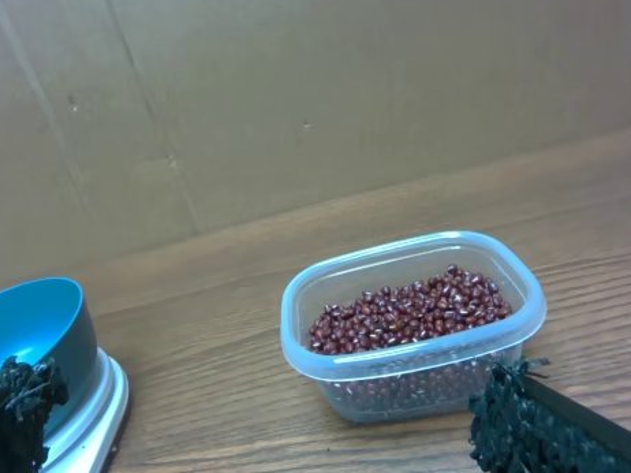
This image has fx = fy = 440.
Prompt: Which thirds line would the bright blue bowl near [30, 323] have to cross the centre of the frame to reach: left or right?
Response: right

Prompt: Which side of the image, left or right, is farther from the white scale near [78, 443]?
Response: right

